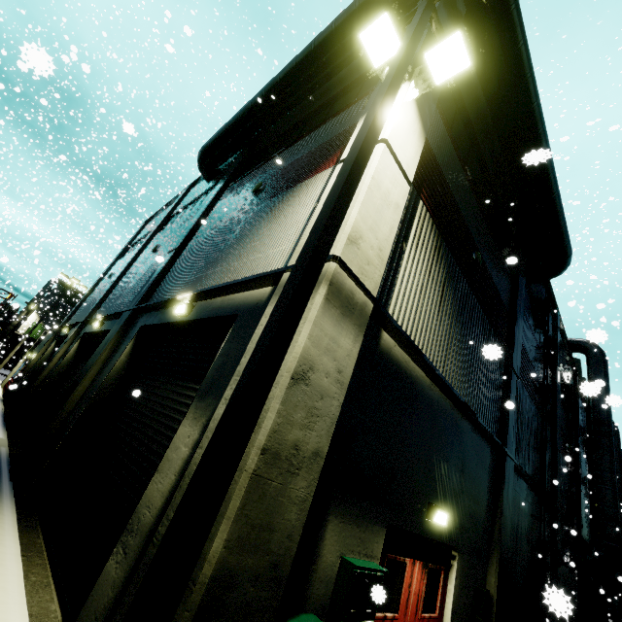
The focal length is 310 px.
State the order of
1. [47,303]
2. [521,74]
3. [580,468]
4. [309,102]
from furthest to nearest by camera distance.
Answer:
[47,303]
[580,468]
[309,102]
[521,74]

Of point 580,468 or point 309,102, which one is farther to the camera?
point 580,468

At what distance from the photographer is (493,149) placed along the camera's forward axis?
10539 millimetres

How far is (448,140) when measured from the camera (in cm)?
754

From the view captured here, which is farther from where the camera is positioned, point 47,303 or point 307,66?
point 47,303

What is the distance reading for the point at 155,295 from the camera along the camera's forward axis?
376 inches

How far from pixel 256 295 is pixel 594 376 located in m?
22.9

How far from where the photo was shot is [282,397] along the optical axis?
3.08 m

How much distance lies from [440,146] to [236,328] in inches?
246

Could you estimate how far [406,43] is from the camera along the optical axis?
171 inches

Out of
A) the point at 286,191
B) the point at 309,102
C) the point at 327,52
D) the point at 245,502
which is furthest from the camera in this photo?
the point at 309,102

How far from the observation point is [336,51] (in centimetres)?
927

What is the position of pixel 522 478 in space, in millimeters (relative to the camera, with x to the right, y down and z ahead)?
(6887, 5462, 10133)

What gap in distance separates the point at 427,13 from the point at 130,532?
8.35 metres

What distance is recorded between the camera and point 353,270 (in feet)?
13.3

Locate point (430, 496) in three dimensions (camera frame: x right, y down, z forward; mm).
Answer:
(2126, 3307, 5555)

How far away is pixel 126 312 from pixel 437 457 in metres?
9.46

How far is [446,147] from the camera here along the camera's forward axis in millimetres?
7410

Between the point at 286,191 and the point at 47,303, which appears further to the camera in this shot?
the point at 47,303

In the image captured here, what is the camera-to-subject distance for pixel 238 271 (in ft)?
20.5

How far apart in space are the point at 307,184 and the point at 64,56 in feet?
21.8

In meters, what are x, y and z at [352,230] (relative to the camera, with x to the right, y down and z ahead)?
(0.55, -1.06, 4.11)

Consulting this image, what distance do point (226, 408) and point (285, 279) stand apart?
2.49 meters
